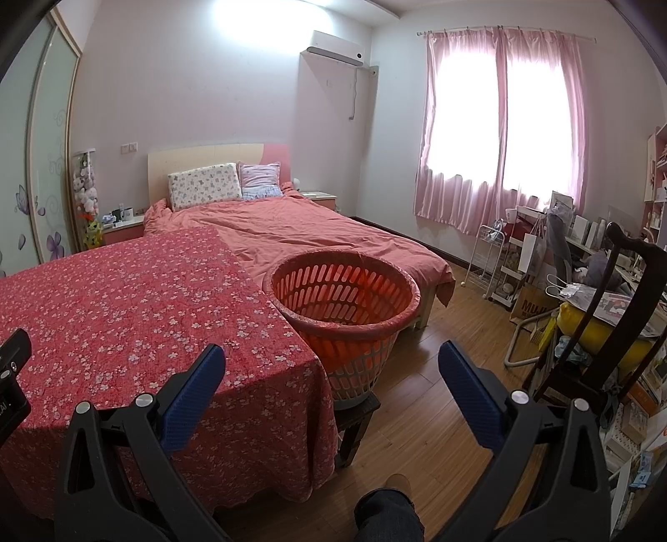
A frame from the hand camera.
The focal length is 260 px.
**Question:** Find the distance between the dark stand near 354,421 and the orange slotted plastic basket near 344,309. Give it in millimetres.
**Answer:** 259

**Question:** Judge whether the orange slotted plastic basket near 344,309 lies more than 250 mm away from the camera. (yes/no)
**Answer:** yes

**Question:** Depth reading at the dark stand near 354,421, in millimetres?
**Answer:** 477

**Question:** Estimate depth: pixel 258,354. Give it in millimetres.
**Answer:** 254

